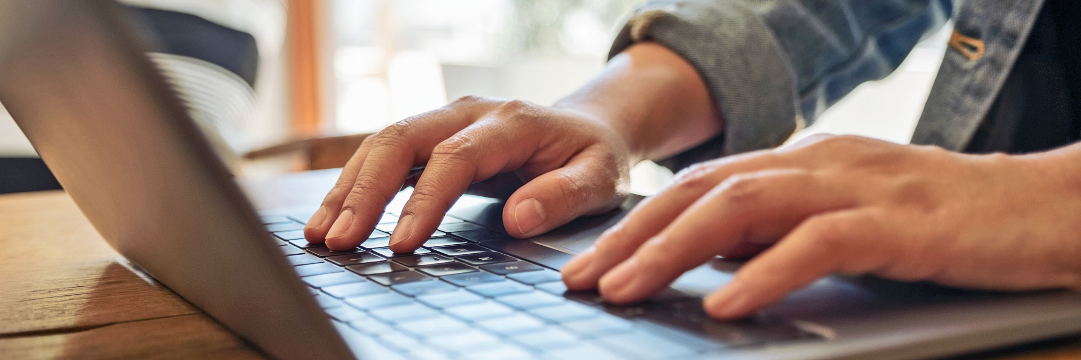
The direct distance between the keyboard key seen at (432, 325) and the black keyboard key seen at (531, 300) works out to three centimetres.
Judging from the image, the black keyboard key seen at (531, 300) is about two centimetres long.
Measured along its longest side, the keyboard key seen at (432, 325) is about two centimetres.
